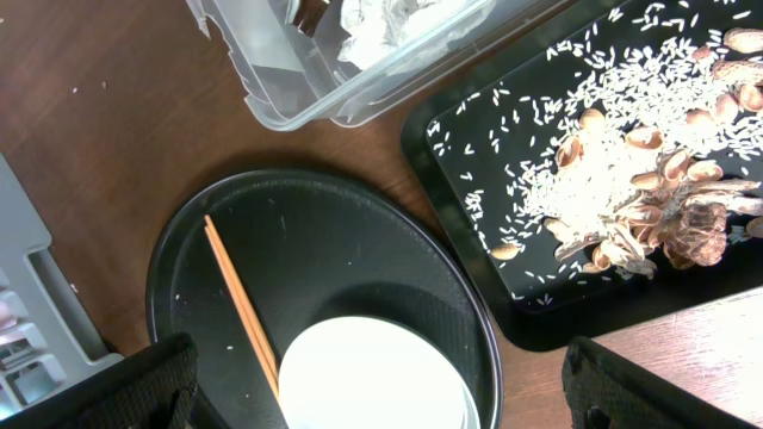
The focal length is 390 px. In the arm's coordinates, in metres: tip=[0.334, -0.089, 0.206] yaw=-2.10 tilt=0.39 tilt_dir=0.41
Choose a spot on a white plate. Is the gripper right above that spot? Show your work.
White plate: pixel (366, 377)
Going straight down, the gripper lands at: (468, 207)
Offset right in the picture ≈ -0.081 m
Offset up in the picture ≈ -0.161 m
Picture right, in the arm's axes = (cos(yaw), sin(yaw)) = (cos(-2.10), sin(-2.10)) = (-0.505, -0.863)
Picture up, in the arm's axes = (-sin(yaw), cos(yaw)) = (0.863, -0.505)
Move = offset right · picture right + offset up · picture up = -0.081 · (-0.505, -0.863) + (-0.161) · (0.863, -0.505) = (-0.098, 0.151) m
Target = tip + move = (0.334, -0.089) + (-0.098, 0.151) = (0.236, 0.062) m
Length of the move = √((-0.098)² + 0.151²) = 0.180 m
Lined up (within 0.02 m)? 0.180 ≥ 0.02, so no
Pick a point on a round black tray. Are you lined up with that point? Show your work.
Round black tray: pixel (335, 256)
Going straight down, the gripper lands at: (468, 207)
Offset right in the picture ≈ -0.111 m
Offset up in the picture ≈ -0.051 m
Picture right, in the arm's axes = (cos(yaw), sin(yaw)) = (cos(-2.10), sin(-2.10)) = (-0.505, -0.863)
Picture up, in the arm's axes = (-sin(yaw), cos(yaw)) = (0.863, -0.505)
Move = offset right · picture right + offset up · picture up = -0.111 · (-0.505, -0.863) + (-0.051) · (0.863, -0.505) = (0.012, 0.122) m
Target = tip + move = (0.334, -0.089) + (0.012, 0.122) = (0.346, 0.033) m
Length of the move = √(0.012² + 0.122²) = 0.123 m
Lined up (within 0.02 m)? 0.123 ≥ 0.02, so no
